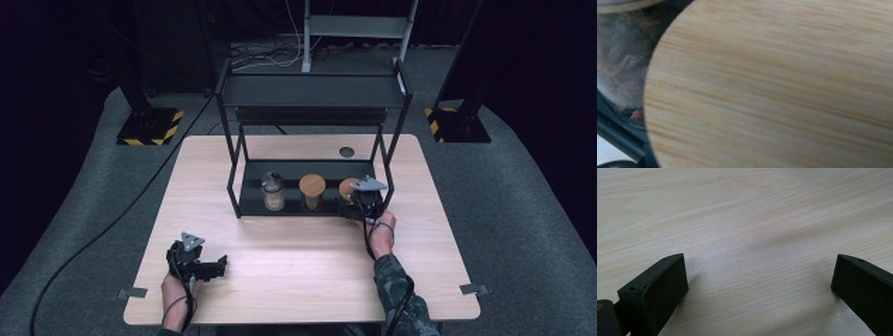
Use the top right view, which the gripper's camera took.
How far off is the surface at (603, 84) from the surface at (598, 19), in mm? ~40 millimetres
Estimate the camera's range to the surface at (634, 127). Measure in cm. ~16.0 centimetres
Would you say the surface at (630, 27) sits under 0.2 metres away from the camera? Yes
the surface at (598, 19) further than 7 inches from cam No
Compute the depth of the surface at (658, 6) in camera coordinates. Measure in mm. ~111 millimetres
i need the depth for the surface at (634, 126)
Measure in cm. ~16.0 centimetres
